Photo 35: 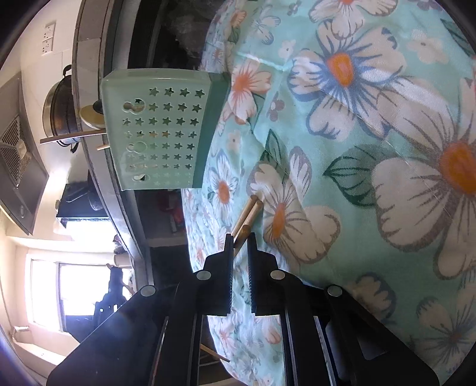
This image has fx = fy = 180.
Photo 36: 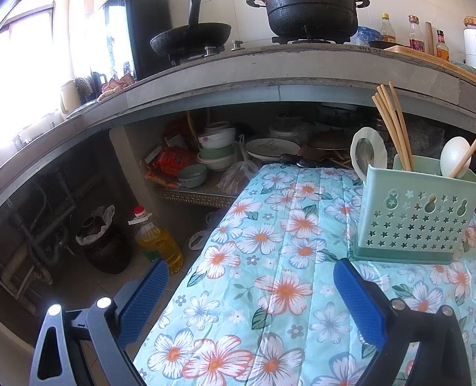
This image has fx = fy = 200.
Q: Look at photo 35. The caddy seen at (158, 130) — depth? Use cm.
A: 19 centimeters
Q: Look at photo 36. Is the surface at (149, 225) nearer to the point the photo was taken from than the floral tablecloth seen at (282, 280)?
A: no
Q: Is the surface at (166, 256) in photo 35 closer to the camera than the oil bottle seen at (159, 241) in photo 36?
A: no
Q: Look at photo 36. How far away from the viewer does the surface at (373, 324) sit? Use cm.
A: 5 centimeters
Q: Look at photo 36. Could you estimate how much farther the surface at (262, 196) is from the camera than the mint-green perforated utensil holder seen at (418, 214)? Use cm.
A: 22 centimeters
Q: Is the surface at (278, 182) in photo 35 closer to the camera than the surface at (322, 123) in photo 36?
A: yes
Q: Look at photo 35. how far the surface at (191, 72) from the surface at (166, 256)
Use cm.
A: 128 centimeters
